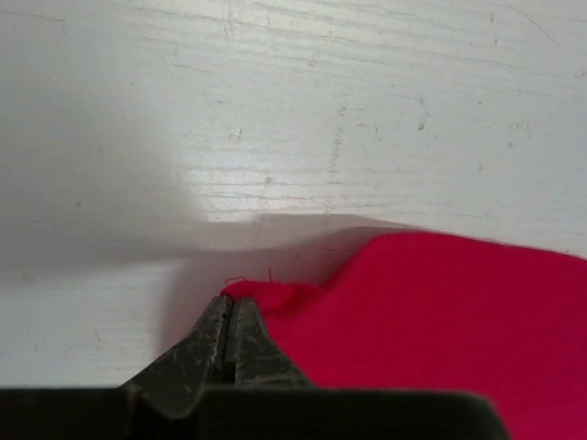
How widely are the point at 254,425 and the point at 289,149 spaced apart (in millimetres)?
136

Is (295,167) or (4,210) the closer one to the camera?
(4,210)

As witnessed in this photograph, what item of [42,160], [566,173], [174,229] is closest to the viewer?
[42,160]

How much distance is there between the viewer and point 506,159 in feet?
0.659

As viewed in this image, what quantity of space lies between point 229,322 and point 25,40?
89mm

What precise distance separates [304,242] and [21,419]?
0.497ft

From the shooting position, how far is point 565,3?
18.1cm

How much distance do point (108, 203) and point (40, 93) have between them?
36mm

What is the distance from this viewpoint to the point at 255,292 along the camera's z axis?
173mm

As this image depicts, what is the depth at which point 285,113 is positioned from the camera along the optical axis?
0.158 meters

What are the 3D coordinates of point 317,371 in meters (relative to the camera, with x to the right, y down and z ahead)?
(0.010, 0.062, 0.199)

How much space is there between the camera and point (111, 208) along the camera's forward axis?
0.148 metres

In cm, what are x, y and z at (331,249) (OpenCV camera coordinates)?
(1.4, 1.1, 18.7)

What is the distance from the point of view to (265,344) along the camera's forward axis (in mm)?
101

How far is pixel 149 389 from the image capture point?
0.247 ft

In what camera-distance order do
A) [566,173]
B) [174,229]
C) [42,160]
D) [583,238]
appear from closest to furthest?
[42,160]
[174,229]
[566,173]
[583,238]

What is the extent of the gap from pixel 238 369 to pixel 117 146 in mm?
85

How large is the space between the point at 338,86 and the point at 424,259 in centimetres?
8.1

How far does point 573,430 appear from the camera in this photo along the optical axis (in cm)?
29.7

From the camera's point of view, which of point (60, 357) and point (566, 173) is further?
point (566, 173)

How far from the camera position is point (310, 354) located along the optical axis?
0.637 feet

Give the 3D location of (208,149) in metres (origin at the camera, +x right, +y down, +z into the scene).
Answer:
(-0.027, -0.022, 0.153)

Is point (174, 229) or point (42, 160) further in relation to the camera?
point (174, 229)
